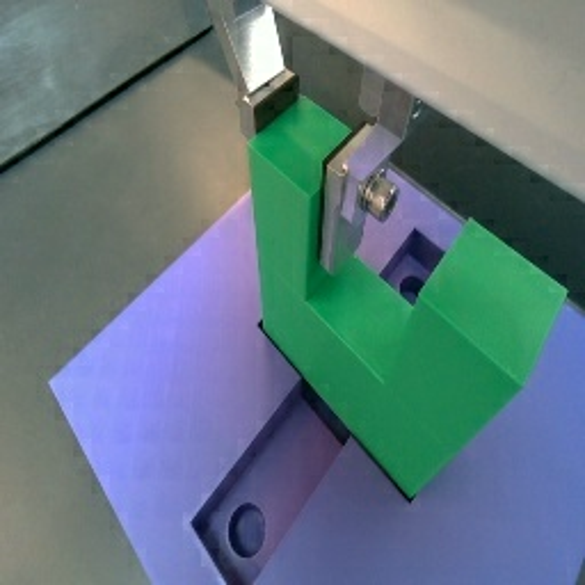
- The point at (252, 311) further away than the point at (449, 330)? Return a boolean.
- true
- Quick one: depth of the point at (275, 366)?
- 19.3 centimetres
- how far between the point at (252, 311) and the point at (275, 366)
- 2.9 centimetres
